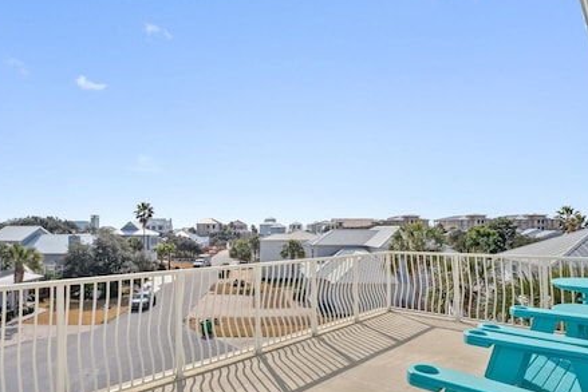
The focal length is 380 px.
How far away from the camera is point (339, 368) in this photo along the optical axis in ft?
11.4

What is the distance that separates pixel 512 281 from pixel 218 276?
12.6 ft

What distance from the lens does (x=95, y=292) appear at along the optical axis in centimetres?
263

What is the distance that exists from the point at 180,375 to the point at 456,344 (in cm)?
300

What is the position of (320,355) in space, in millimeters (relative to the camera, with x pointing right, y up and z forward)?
(261, -1638, 3843)

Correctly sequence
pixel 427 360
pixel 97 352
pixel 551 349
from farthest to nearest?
pixel 97 352
pixel 427 360
pixel 551 349

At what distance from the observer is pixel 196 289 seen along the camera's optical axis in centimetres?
339

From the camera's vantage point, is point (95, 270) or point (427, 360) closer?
point (427, 360)

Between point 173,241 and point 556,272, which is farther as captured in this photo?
point 173,241

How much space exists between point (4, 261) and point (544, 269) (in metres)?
28.4

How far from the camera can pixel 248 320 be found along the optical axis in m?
3.98

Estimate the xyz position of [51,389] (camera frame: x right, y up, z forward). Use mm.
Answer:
(-1708, -1367, 2454)

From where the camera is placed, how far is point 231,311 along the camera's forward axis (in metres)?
3.86

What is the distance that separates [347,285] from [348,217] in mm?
66055

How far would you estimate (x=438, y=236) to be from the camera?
74.0 ft

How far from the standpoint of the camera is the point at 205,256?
167 ft

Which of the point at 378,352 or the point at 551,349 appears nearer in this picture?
the point at 551,349

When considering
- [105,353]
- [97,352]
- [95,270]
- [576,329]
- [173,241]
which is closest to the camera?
[576,329]

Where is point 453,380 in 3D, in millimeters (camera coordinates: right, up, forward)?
(426, -503, 1044)

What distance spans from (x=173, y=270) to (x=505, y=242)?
41383mm

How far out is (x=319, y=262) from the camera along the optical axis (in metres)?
4.81

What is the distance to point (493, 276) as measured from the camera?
518 centimetres

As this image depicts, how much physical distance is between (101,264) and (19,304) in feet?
102
